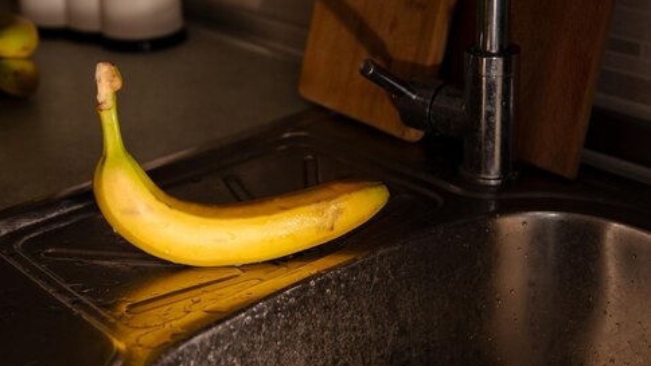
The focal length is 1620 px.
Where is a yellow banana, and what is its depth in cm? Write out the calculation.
Pixel: (217, 222)
Opposite edges: (93, 179), (354, 228)
Span in the image = sqrt((354 - 93)^2 + (228 - 179)^2) = 266 px
True span: about 15.5 cm
Depth = focal length * true span / span in the image = 1620 * 15.5 / 266 = 94.4 cm
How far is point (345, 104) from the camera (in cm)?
112.1
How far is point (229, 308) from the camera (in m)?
0.91
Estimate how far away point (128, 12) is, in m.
1.29
